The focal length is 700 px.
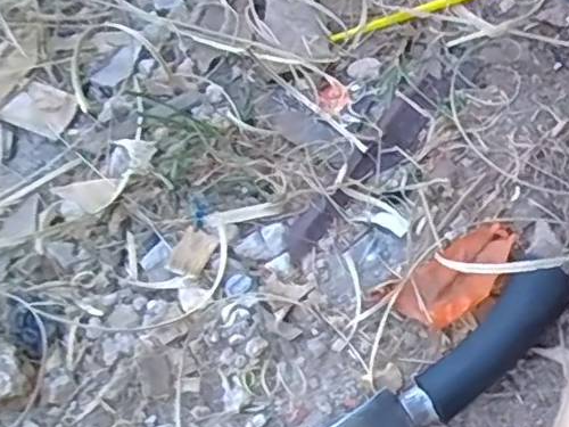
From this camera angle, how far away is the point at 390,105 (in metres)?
0.472

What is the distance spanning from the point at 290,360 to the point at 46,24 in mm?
299

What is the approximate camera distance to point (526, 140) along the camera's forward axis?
1.455 feet

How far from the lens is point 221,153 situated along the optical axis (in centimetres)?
45.4

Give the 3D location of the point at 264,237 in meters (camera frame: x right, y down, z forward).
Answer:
(-0.012, 0.015, 0.433)

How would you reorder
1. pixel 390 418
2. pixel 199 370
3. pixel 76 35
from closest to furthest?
pixel 390 418, pixel 199 370, pixel 76 35

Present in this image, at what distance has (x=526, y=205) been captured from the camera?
1.389 ft

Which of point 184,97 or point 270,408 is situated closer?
point 270,408

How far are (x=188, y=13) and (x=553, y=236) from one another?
11.70 inches

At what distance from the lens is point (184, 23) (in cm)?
50.6

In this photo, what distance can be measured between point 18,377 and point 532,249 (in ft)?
0.978

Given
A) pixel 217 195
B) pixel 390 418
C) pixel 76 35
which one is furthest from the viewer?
pixel 76 35

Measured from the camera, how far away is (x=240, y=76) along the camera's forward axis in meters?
0.493

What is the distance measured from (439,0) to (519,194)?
0.554ft

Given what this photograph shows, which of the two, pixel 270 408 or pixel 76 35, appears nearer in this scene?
pixel 270 408

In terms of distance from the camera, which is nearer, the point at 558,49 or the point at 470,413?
the point at 470,413

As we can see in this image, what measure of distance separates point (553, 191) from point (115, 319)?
277 millimetres

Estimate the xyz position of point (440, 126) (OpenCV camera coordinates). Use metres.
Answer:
(0.103, -0.057, 0.454)

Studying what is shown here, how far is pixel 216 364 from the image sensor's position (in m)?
0.404

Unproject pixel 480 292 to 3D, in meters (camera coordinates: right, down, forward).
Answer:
(0.109, 0.044, 0.382)

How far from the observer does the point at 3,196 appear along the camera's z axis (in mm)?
461

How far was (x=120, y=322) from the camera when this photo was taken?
41.7cm

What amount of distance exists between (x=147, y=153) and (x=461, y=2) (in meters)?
0.252
